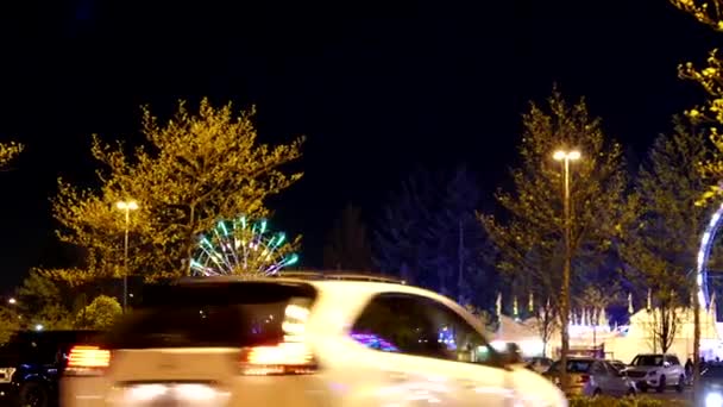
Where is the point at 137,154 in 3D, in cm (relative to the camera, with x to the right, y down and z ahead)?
(-643, -142, 3366)

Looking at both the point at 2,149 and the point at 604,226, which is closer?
the point at 2,149

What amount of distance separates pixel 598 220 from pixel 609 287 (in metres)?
47.3

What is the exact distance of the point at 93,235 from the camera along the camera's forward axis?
37562 millimetres

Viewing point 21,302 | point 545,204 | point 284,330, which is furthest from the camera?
point 21,302

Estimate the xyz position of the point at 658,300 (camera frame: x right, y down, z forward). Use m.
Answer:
(10.00, 3.27, 39.56)

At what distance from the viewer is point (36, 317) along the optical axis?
54.5 meters

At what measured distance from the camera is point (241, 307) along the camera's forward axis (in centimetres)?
821

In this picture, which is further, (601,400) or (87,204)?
(87,204)

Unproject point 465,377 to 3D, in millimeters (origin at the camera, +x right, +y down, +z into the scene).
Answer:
(813, 1361, 9164)

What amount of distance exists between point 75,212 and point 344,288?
2864 cm

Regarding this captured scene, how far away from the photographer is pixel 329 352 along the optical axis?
788 cm

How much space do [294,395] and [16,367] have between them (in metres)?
20.0

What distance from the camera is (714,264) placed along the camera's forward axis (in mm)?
32625

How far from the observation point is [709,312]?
44469 mm

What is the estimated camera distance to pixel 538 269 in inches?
1500

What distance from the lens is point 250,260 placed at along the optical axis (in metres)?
40.6

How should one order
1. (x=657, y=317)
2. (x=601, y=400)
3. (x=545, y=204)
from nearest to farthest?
1. (x=601, y=400)
2. (x=545, y=204)
3. (x=657, y=317)

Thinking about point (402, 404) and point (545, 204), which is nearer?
point (402, 404)

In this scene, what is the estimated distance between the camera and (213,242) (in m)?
41.0

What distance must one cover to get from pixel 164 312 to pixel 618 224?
2454cm

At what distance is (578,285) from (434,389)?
68.4 meters

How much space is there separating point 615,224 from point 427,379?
2422cm
